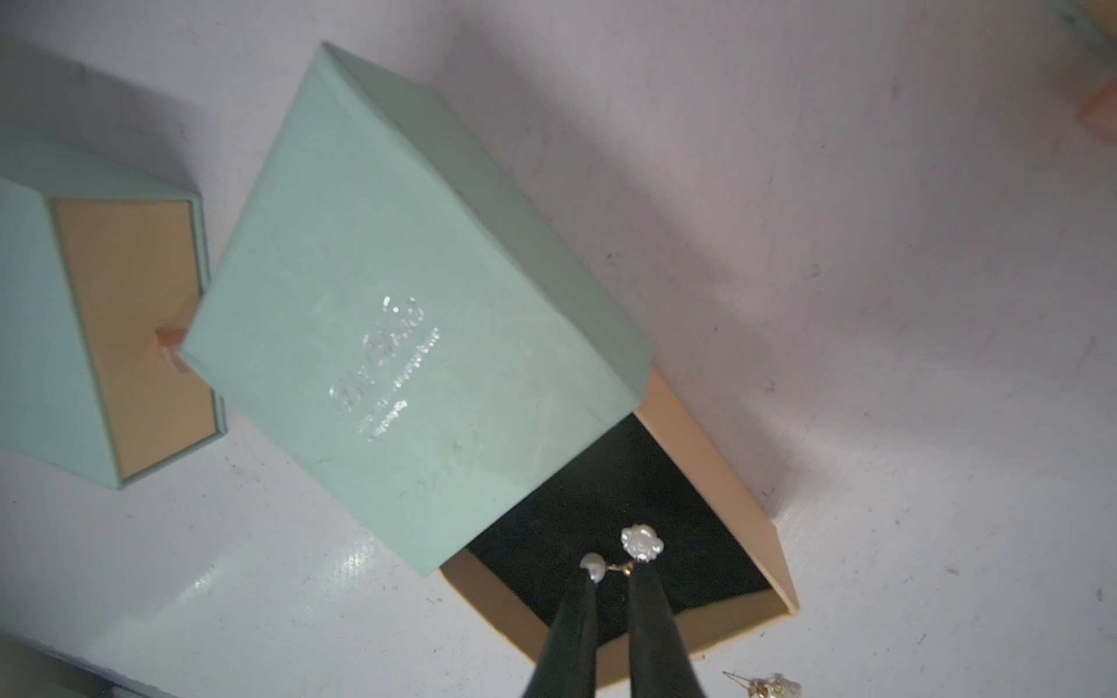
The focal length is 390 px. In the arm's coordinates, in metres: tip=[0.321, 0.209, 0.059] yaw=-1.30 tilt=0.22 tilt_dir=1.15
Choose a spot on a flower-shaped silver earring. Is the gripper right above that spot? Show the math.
Flower-shaped silver earring: pixel (641, 541)
Spot straight below the gripper: (605, 486)
Gap right in the image ~ 0.012 m
Gap up in the image ~ -0.017 m
Image right, in the arm's axes = (cos(yaw), sin(yaw)) = (cos(-1.30), sin(-1.30)) = (0.267, -0.964)
Image up, in the arm's axes = (-sin(yaw), cos(yaw)) = (0.964, 0.267)
Move = gap right * image right + gap up * image up = 0.012 * (0.267, -0.964) + (-0.017) * (0.964, 0.267) = (-0.013, -0.016) m
Target = tip + move = (0.321, 0.209) + (-0.013, -0.016) = (0.308, 0.193) m
Distance to move = sqrt((-0.013)**2 + (-0.016)**2) = 0.021 m
Lined up (within 0.02 m)? 0.021 >= 0.02, so no
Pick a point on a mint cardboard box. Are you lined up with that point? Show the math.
Mint cardboard box: pixel (393, 302)
Spot straight below the gripper: (605, 486)
Gap right in the image ~ -0.048 m
Gap up in the image ~ 0.061 m
Image right, in the arm's axes = (cos(yaw), sin(yaw)) = (cos(-1.30), sin(-1.30)) = (0.267, -0.964)
Image up, in the arm's axes = (-sin(yaw), cos(yaw)) = (0.964, 0.267)
Move = gap right * image right + gap up * image up = -0.048 * (0.267, -0.964) + 0.061 * (0.964, 0.267) = (0.046, 0.063) m
Target = tip + move = (0.321, 0.209) + (0.046, 0.063) = (0.367, 0.272) m
Distance to move = sqrt(0.046**2 + 0.063**2) = 0.078 m
Lined up (within 0.02 m)? 0.078 >= 0.02, so no
